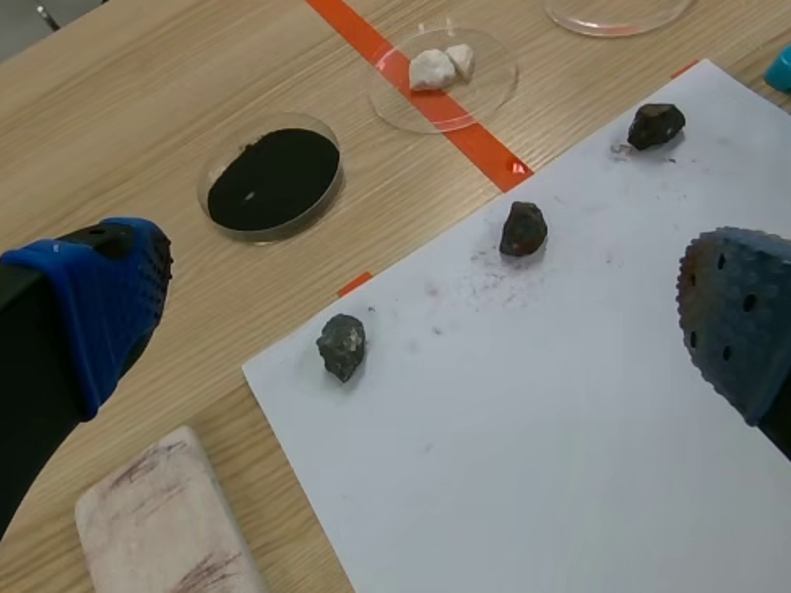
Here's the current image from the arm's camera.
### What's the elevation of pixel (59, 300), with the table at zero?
about 8.4 inches

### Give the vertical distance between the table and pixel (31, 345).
about 8.4 inches

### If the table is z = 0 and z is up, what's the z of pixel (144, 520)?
about 0.6 inches

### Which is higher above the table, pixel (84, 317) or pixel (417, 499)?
pixel (84, 317)

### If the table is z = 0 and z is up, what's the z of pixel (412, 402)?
about 0.0 inches

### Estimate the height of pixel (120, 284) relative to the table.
about 8.0 inches

